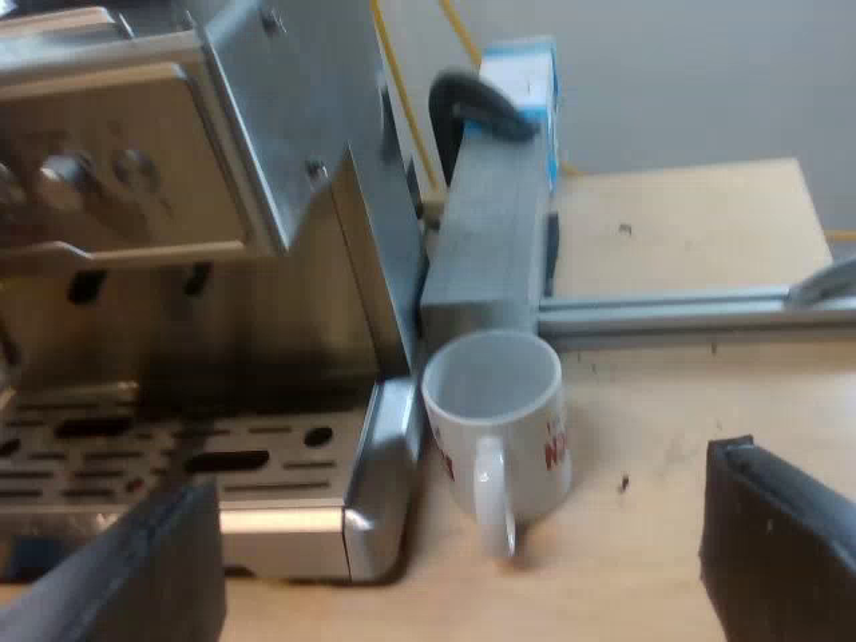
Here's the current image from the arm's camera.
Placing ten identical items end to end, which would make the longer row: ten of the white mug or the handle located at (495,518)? The white mug
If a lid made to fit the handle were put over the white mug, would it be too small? Yes
